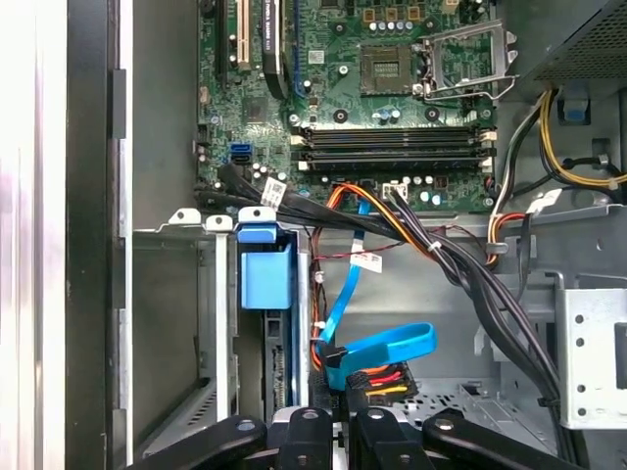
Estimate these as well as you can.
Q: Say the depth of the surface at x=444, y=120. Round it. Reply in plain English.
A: The depth is 32 cm.
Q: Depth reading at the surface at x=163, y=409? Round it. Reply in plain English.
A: Approximately 24 cm.
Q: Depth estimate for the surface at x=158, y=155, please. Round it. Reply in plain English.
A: Close to 25 cm.
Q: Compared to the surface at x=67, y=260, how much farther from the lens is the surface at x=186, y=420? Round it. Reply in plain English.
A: Around 6 cm deeper.
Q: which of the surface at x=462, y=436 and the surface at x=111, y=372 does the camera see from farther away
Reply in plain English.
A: I'd go with the surface at x=111, y=372.
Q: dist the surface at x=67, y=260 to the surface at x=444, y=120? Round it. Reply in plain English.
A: Close to 28 cm.
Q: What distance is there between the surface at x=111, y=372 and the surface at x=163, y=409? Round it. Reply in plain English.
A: About 9 cm apart.
